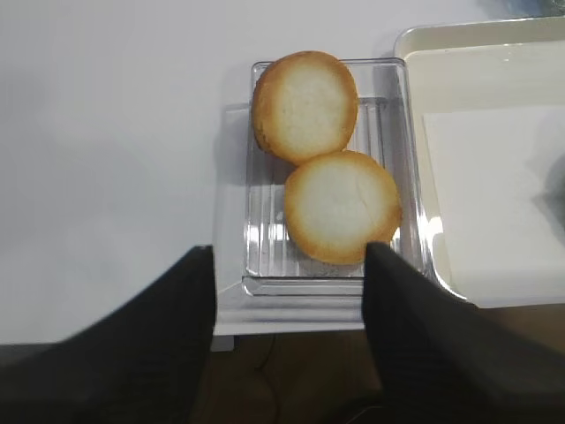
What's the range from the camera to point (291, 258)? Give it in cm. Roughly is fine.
Approximately 37 cm
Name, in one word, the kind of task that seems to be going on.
Packing
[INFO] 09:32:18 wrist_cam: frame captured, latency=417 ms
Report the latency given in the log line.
417 ms
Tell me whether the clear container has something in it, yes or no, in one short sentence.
Yes, there is something in it.
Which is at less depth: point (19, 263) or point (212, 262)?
Point (212, 262)
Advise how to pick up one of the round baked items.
Grip it gently by the sides.
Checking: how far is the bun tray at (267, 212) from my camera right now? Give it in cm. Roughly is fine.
Approximately 38 cm
